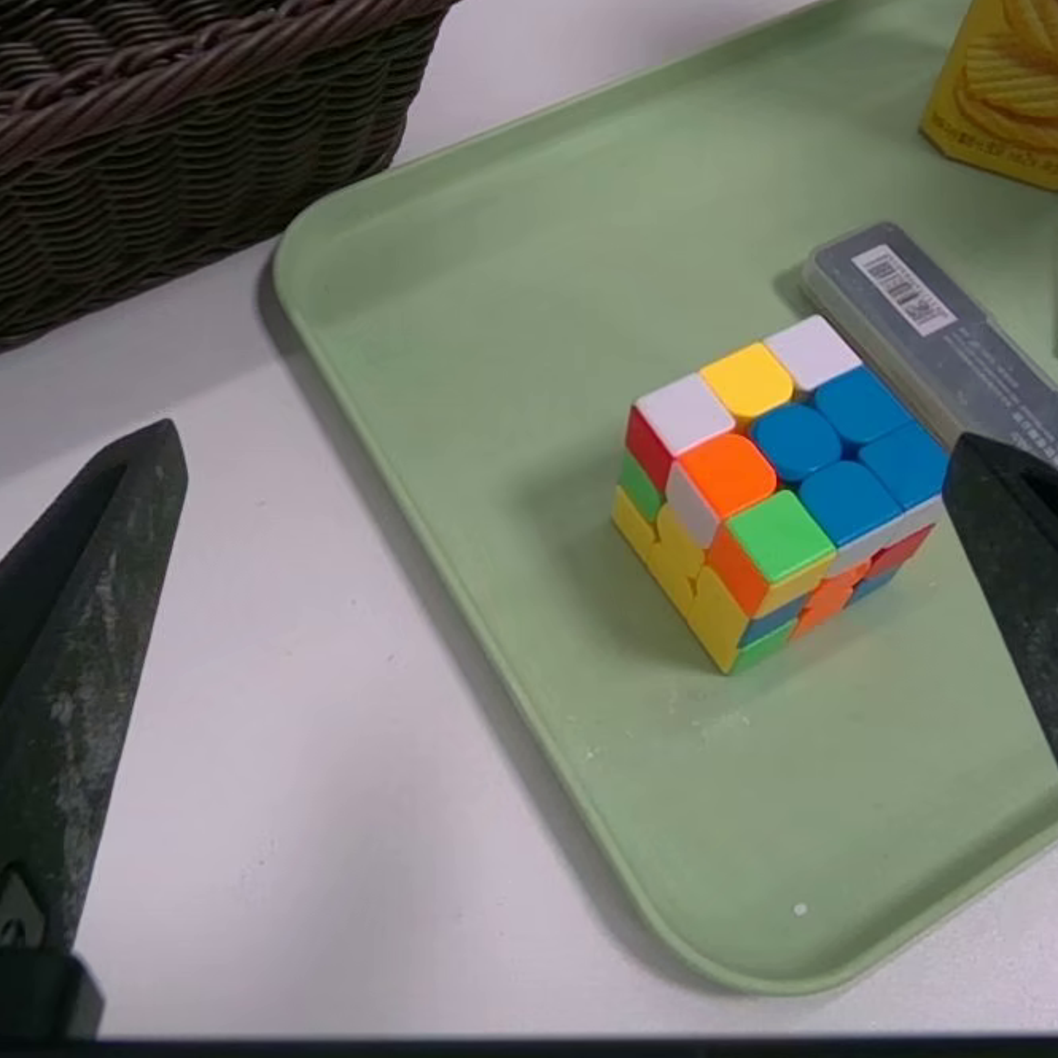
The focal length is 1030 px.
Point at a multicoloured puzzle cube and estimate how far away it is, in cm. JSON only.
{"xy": [777, 506], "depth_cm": 22.4}
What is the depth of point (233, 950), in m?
0.235
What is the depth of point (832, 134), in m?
0.361
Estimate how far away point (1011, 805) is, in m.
0.246
